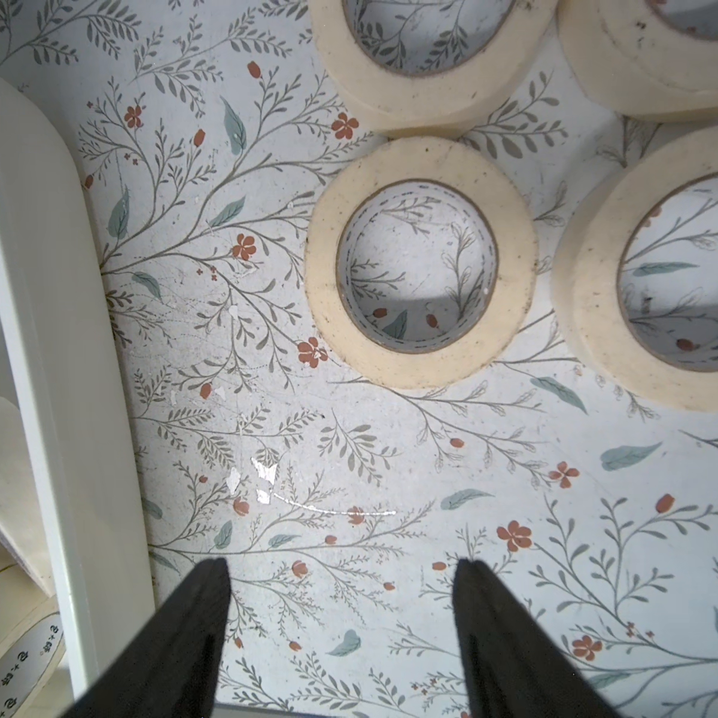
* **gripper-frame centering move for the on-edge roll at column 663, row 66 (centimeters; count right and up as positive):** +13.5, +11.3
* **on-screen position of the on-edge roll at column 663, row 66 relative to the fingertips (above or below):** above
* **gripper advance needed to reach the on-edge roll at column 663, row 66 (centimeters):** 14.3
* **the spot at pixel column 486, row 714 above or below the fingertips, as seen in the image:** below
